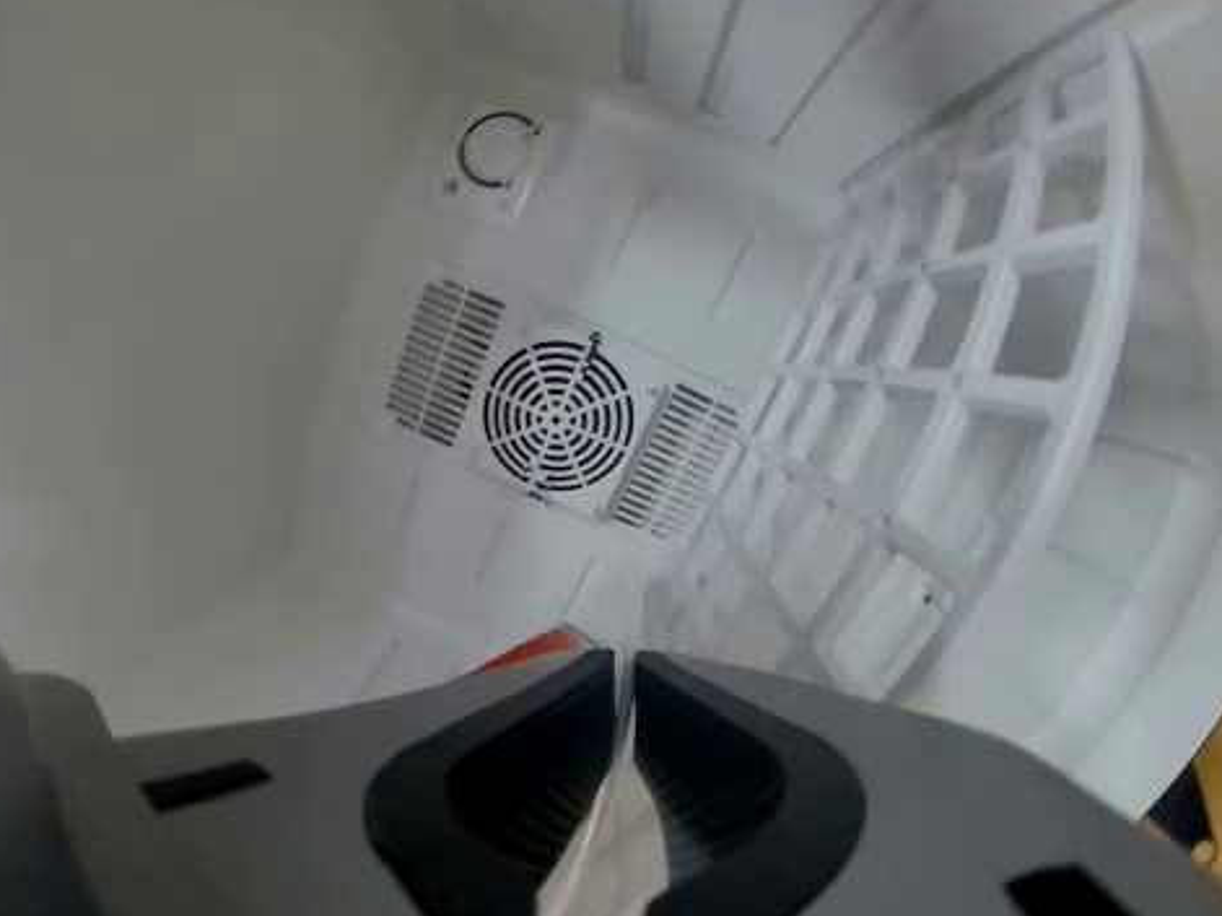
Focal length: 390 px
1. Grasp planning: width of the round fan grille at (556, 403)?
around 8.1 cm
2. What's the range from the camera to the round fan grille at (556, 403)?
around 19.9 cm
